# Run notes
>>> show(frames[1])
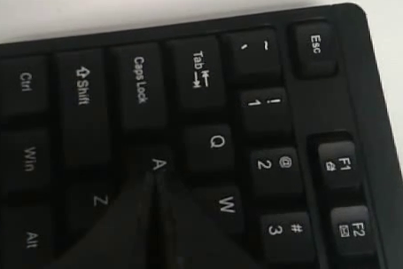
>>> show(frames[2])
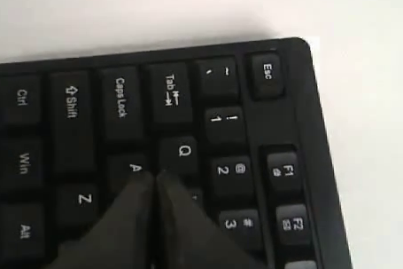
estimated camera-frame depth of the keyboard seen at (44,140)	16.2 centimeters.
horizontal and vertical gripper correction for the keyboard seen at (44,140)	Left: 4.0 centimeters, up: 0.4 centimeters.
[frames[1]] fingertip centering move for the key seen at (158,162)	Right: 0.2 centimeters, up: 1.0 centimeters.
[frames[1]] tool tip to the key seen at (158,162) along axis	2.0 centimeters.
